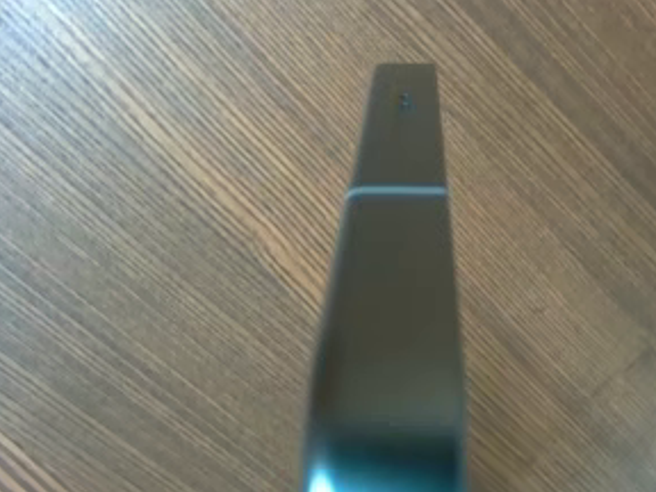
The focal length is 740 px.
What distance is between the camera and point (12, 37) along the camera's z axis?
293 mm

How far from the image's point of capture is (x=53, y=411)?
30.6cm

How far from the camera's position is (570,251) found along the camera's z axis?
1.078ft

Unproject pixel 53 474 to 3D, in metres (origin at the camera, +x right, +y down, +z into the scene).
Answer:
(-0.112, 0.094, 0.308)

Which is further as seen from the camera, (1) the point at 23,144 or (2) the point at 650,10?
(2) the point at 650,10

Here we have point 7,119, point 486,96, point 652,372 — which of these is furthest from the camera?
point 652,372

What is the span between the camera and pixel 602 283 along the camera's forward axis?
332mm

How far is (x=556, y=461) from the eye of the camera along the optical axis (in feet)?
1.102

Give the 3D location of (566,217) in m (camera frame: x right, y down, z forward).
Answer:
(0.108, -0.013, 0.327)

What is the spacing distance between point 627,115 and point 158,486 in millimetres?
263

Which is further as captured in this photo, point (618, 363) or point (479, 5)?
point (618, 363)

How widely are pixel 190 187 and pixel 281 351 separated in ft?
0.253

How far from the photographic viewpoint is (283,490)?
0.320m

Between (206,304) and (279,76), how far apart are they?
0.319 ft

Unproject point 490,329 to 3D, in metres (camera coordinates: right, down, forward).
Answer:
(0.074, 0.038, 0.326)

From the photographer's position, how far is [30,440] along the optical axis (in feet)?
1.002

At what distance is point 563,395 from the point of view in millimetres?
334

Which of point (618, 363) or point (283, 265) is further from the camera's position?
point (618, 363)

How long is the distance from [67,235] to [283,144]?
92 mm

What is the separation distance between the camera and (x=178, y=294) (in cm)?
30.8

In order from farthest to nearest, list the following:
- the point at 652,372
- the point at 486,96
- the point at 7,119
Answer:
the point at 652,372 > the point at 486,96 > the point at 7,119

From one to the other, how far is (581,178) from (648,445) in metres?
0.135

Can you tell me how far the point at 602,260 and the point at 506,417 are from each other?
0.085 metres
